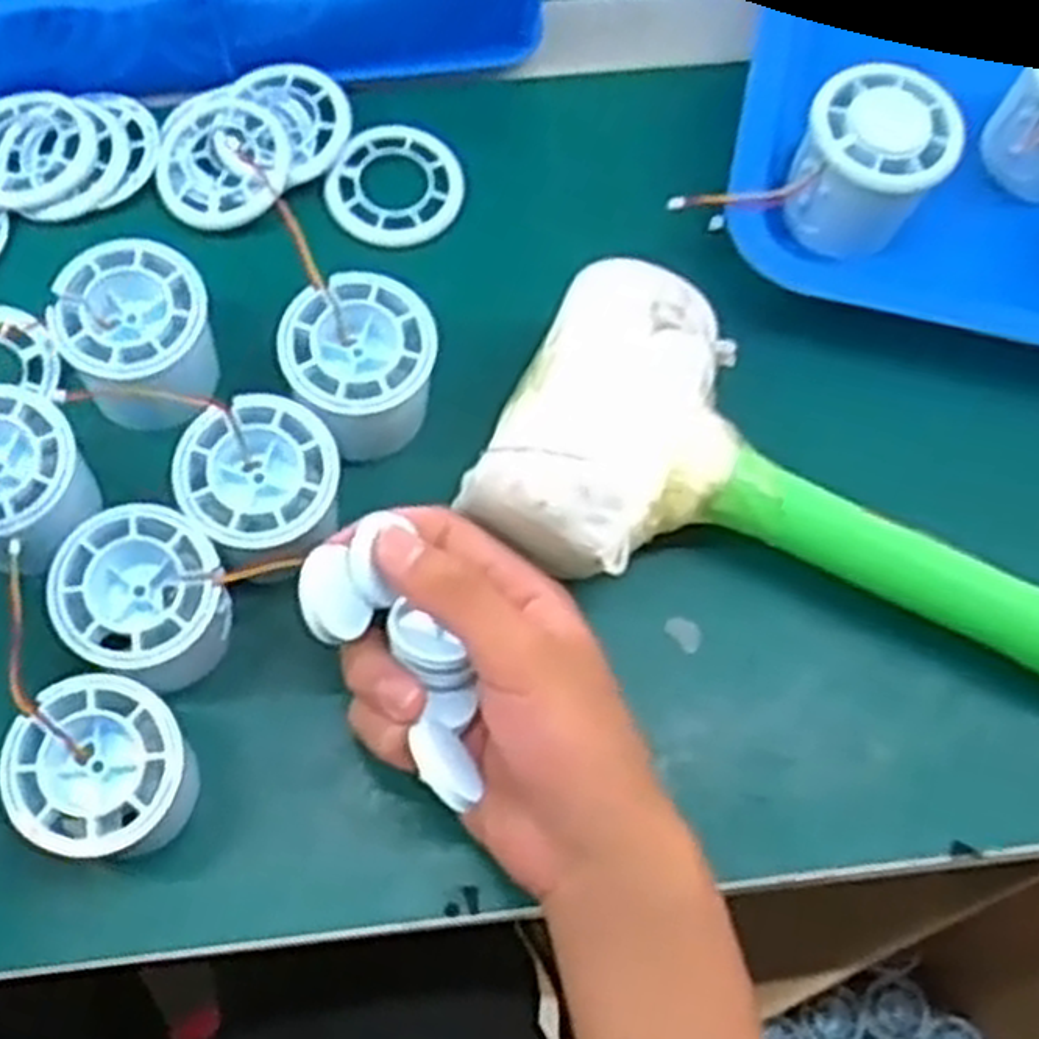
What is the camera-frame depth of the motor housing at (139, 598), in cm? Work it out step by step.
Edges: (161, 504), (161, 694)
Physical size parallel to the image plane ~ 6.6 cm
Apparent size = 694 - 504 = 190 px
Focal length ~ 1190 px
Depth = focal length * physical size / apparent size = 1190 * 6.6 / 190 = 41.3 cm
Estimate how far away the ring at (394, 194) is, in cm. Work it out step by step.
Edges: (322, 187), (466, 187)
Physical size parallel to the image plane ~ 6.1 cm
Apparent size = 466 - 322 = 144 px
Depth = focal length * physical size / apparent size = 1190 * 6.1 / 144 = 50.4 cm
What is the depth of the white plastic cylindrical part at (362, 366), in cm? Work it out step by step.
Edges: (356, 271), (356, 463)
Physical size parallel to the image plane ~ 7.2 cm
Apparent size = 463 - 271 = 192 px
Depth = focal length * physical size / apparent size = 1190 * 7.2 / 192 = 44.6 cm
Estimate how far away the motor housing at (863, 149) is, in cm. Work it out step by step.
Edges: (869, 63), (869, 256)
Physical size parallel to the image plane ~ 7.8 cm
Apparent size = 256 - 63 = 193 px
Depth = focal length * physical size / apparent size = 1190 * 7.8 / 193 = 48.1 cm
